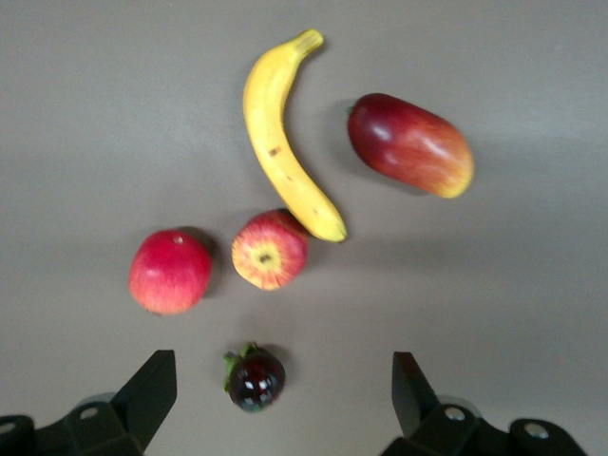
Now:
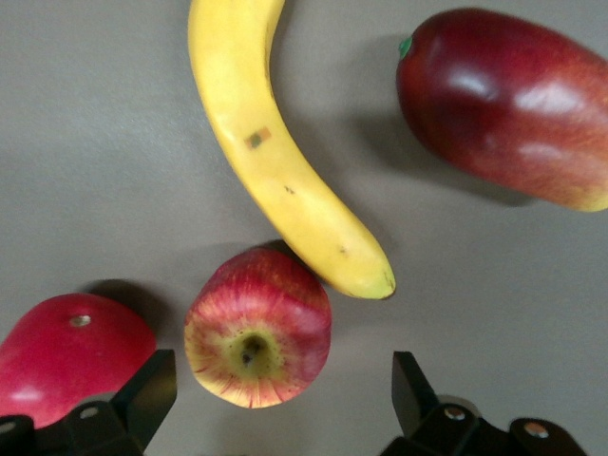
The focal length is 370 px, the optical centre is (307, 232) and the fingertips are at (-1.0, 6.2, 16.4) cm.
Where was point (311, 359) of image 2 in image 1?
[295, 263]
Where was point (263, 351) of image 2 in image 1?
[271, 258]
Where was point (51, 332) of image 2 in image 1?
[164, 243]
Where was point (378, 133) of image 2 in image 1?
[340, 151]
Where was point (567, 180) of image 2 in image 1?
[429, 180]
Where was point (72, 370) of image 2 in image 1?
[175, 262]
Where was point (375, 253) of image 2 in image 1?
[334, 214]
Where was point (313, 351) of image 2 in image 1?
[296, 258]
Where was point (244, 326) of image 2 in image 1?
[263, 243]
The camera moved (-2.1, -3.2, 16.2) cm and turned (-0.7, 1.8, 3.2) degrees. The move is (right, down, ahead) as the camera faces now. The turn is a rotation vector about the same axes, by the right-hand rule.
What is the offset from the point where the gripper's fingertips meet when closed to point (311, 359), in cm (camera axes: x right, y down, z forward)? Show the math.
Same point in image 1: (295, 263)
Lens distortion: small
Without the rotation = (295, 263) rotated by (0.7, -1.8, -3.2) degrees = (285, 259)
Parallax in y = 259 - 359 = -100 px
Pixels from centre = 259 - 232 = 27 px
Depth = (focal length * move down - pixels from centre * move ahead) / parallax = (370 * (-3.2) - 27 * 16.2) / (-100) = (-1184 - 437.4) / (-100) = -1621.4 / (-100) = 16.2 cm
Right of the camera = (x - centre x) * depth / focal length = (311 - 307) * 16.2 / 370 = 0.2 cm
Down from the camera = (y - centre y) * depth / focal length = (359 - 232) * 16.2 / 370 = 5.6 cm
From the fingertips = (right, down, depth) - fingertips = (0.2, 5.6, 16.2) - (-1.0, 6.2, 16.4) = (1.2, -0.6, -0.2) cm
Between the fingers? yes
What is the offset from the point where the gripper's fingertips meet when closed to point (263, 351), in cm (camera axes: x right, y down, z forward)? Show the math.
Same point in image 1: (271, 258)
Lens distortion: small
Without the rotation = (271, 258) rotated by (0.7, -1.8, -3.2) degrees = (261, 256)
Parallax in y = 256 - 351 = -95 px
Pixels from centre = 256 - 232 = 24 px
Depth = (focal length * move down - pixels from centre * move ahead) / parallax = (370 * (-3.2) - 24 * 16.2) / (-95) = (-1184 - 388.8) / (-95) = -1572.8 / (-95) = 16.6 cm
Right of the camera = (x - centre x) * depth / focal length = (263 - 307) * 16.6 / 370 = -2.0 cm
Down from the camera = (y - centre y) * depth / focal length = (351 - 232) * 16.6 / 370 = 5.3 cm
From the fingertips = (right, down, depth) - fingertips = (-2.0, 5.3, 16.6) - (-1.0, 6.2, 16.4) = (-1.0, -0.9, 0.2) cm
Between the fingers? yes
